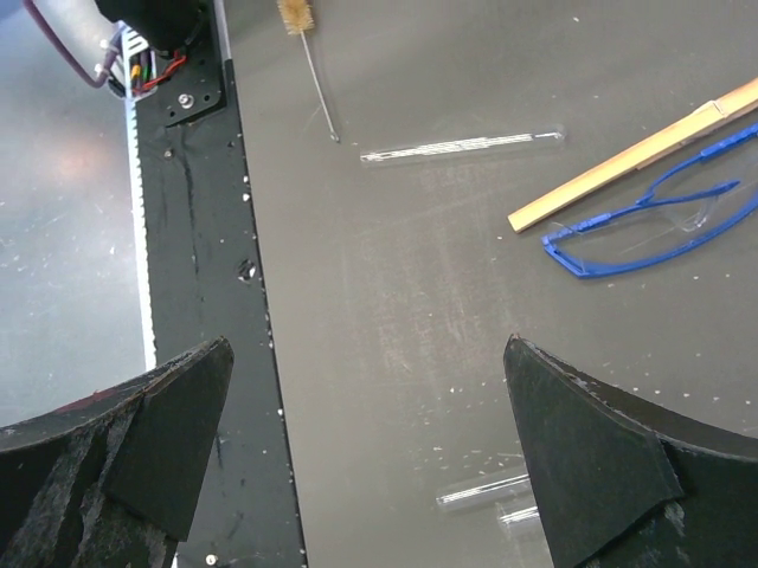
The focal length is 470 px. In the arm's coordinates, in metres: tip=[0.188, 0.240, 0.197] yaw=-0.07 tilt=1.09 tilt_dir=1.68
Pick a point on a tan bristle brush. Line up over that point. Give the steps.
Tan bristle brush: at (299, 23)
Where the gripper would land: (456, 365)
Gap right in the picture ≈ -0.125 m
Gap up in the picture ≈ 0.294 m
Picture right, in the arm's axes = (cos(yaw), sin(yaw)) = (cos(-0.07), sin(-0.07)) = (0.998, -0.070)
Picture up, in the arm's axes = (-sin(yaw), cos(yaw)) = (0.070, 0.998)
Move = gap right · picture right + gap up · picture up = -0.125 · (0.998, -0.070) + 0.294 · (0.070, 0.998) = (-0.104, 0.302) m
Goal = tip + move = (0.188, 0.240) + (-0.104, 0.302) = (0.084, 0.542) m
Distance to move = √((-0.104)² + 0.302²) = 0.319 m
Lined up before the move (within 0.02 m)? 0.319 ≥ 0.02, so no
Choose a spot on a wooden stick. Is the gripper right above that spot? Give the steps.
Wooden stick: at (598, 174)
Where the gripper would land: (456, 365)
Gap right in the picture ≈ 0.099 m
Gap up in the picture ≈ 0.120 m
Picture right, in the arm's axes = (cos(yaw), sin(yaw)) = (cos(-0.07), sin(-0.07)) = (0.998, -0.070)
Picture up, in the arm's axes = (-sin(yaw), cos(yaw)) = (0.070, 0.998)
Move = gap right · picture right + gap up · picture up = 0.099 · (0.998, -0.070) + 0.120 · (0.070, 0.998) = (0.107, 0.113) m
Goal = tip + move = (0.188, 0.240) + (0.107, 0.113) = (0.295, 0.353) m
Distance to move = √(0.107² + 0.113²) = 0.156 m
Lined up (within 0.02 m)? 0.156 ≥ 0.02, so no
